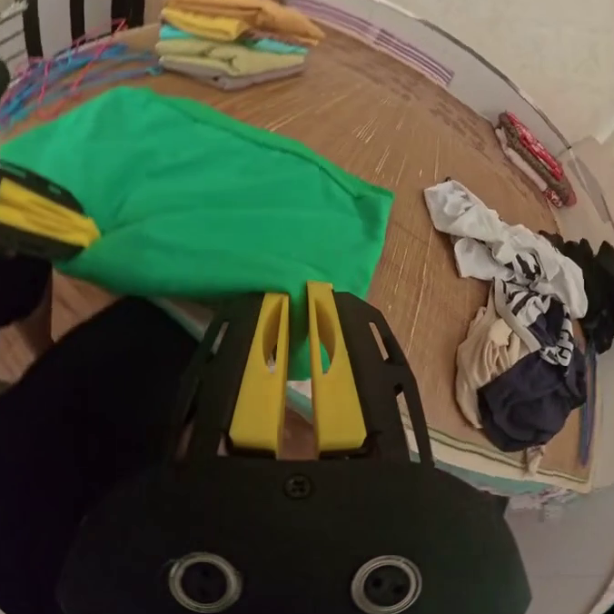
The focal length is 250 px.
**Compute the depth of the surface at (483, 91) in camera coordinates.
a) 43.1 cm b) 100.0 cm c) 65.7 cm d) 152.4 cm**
b

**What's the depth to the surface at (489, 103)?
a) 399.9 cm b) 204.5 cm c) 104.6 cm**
c

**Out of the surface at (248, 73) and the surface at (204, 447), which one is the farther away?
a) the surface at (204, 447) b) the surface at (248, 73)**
b

